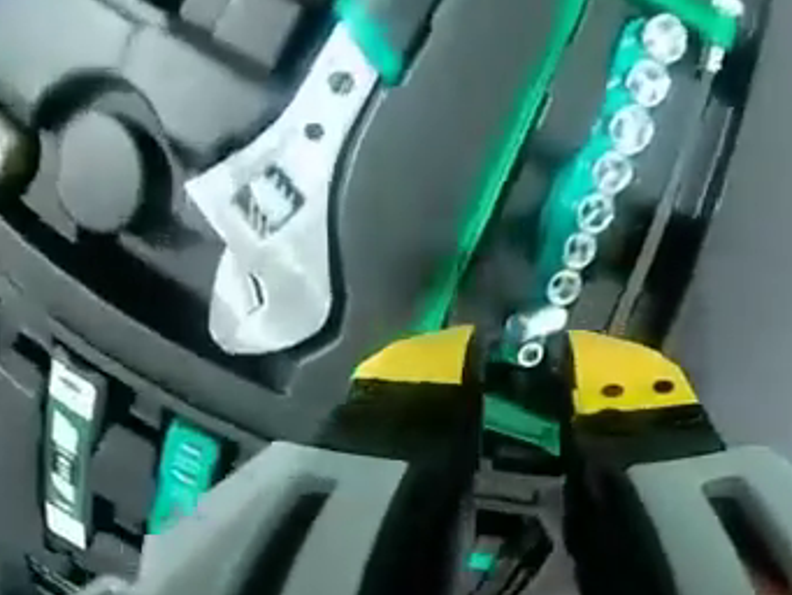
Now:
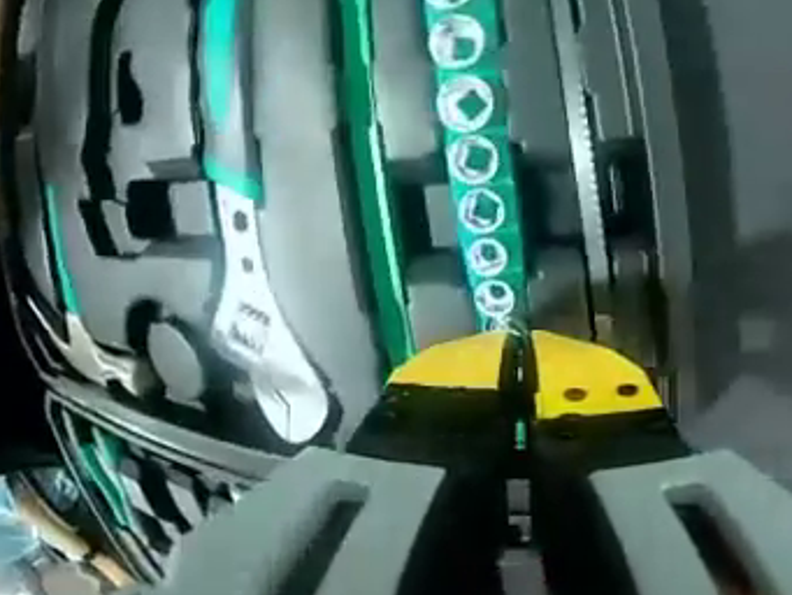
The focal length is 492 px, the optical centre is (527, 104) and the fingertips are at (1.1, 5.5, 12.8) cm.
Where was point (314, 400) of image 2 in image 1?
[308, 311]
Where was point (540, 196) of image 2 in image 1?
[621, 224]
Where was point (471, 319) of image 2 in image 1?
[525, 295]
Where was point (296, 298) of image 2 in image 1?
[360, 198]
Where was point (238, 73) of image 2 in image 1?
out of view
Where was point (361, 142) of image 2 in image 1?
[522, 97]
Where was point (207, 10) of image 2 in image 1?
out of view
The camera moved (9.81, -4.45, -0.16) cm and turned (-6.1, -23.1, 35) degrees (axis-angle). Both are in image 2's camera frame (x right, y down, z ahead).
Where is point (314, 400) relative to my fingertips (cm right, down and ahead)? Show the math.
Same point in image 1: (308, 311)
Lens distortion: too large to triangulate
Depth by eye ≈ 13.3 cm
Right of the camera ≈ -7.2 cm
Down from the camera ≈ 10.0 cm
From the fingertips = (right, down, depth) − fingertips = (-7.2, 10.0, 13.3) − (1.1, 5.5, 12.8) = (-8.3, 4.5, 0.5) cm
If I closed now, would that point be between the fingertips? no
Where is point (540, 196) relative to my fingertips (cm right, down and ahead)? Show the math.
Same point in image 1: (621, 224)
Lens distortion: small
With the camera's turn undone = (621, 224) rotated by (6.1, 23.1, -35) degrees = (892, 35)
Shift in x = 892 − 540 = 352 px
Pixels from centre = 892 − 527 = 365 px
Depth = (focal length × move right − pixels from centre × move ahead) / shift = (492 × 9.81 − 365 × (-0.16)) / 352 = (4826.52 − (-58.4)) / 352 = 4884.92 / 352 = 13.9 cm
Right of the camera = (x − centre x) × depth / focal length = (540 − 527) × 13.9 / 492 = 0.4 cm
Down from the camera = (y − centre y) × depth / focal length = (196 − 104) × 13.9 / 492 = 2.6 cm
From the fingertips = (right, down, depth) − fingertips = (0.4, 2.6, 13.9) − (1.1, 5.5, 12.8) = (-0.7, -2.9, 1.1) cm
If I closed now, would that point be between the fingertips? no
